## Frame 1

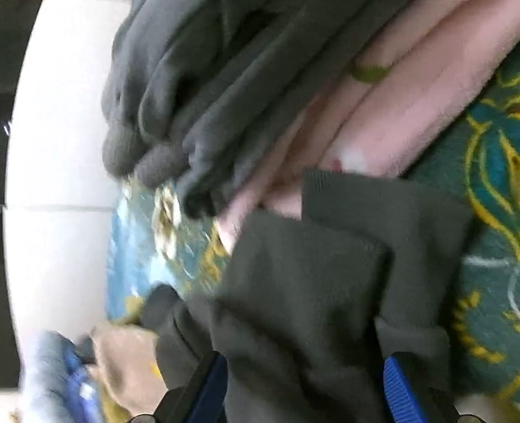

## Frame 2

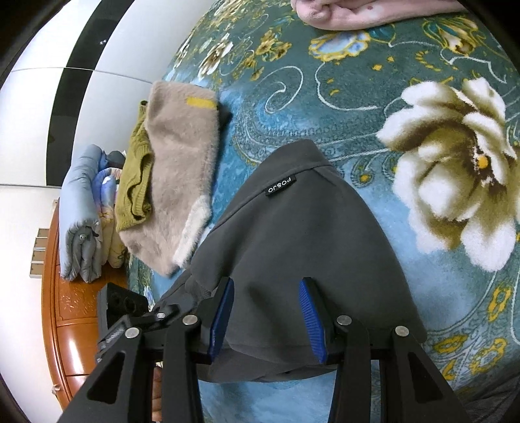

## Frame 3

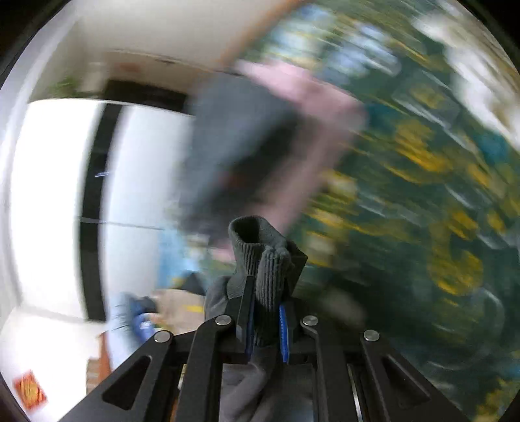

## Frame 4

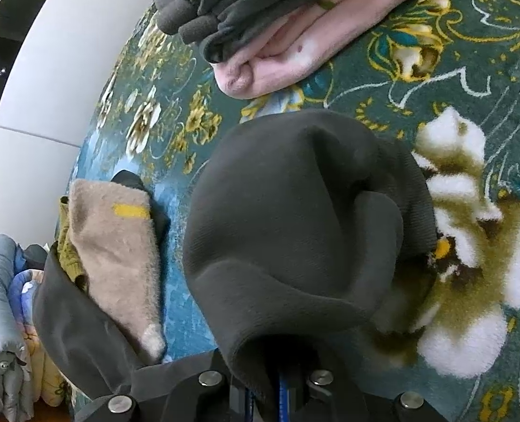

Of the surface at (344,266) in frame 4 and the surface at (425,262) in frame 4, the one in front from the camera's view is the surface at (344,266) in frame 4.
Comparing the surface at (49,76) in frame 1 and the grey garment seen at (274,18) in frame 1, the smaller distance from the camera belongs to the grey garment seen at (274,18) in frame 1.
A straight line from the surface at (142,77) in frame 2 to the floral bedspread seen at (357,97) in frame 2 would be 163.1 centimetres long.
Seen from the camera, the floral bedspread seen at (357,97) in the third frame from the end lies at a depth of 14.3 centimetres.
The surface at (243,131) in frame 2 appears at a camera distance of 25.9 centimetres.
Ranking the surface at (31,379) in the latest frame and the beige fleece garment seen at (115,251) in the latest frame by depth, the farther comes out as the surface at (31,379) in the latest frame.
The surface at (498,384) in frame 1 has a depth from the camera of 9.6 centimetres.
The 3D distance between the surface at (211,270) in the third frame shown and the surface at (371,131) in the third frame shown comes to 44.4 centimetres.
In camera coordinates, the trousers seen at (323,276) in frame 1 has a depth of 12.3 centimetres.
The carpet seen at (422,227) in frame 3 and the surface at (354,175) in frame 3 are 8.3 centimetres apart.
